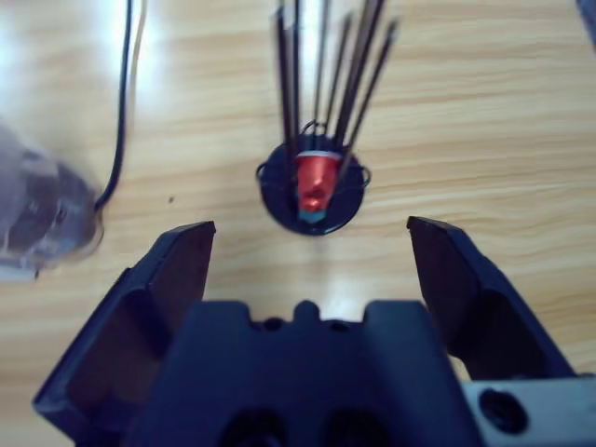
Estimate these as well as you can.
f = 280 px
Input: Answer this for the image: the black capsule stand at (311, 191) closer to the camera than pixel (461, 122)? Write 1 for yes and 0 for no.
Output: 1
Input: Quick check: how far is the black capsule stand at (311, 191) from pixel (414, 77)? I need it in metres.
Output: roughly 0.239 m
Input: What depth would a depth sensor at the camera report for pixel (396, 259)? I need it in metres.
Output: About 0.287 m.
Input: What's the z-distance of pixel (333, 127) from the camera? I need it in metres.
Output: It's about 0.313 m away.
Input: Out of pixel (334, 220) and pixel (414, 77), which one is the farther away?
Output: Probably pixel (414, 77).
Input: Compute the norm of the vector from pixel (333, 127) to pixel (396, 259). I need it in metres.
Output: 0.163 m or so.
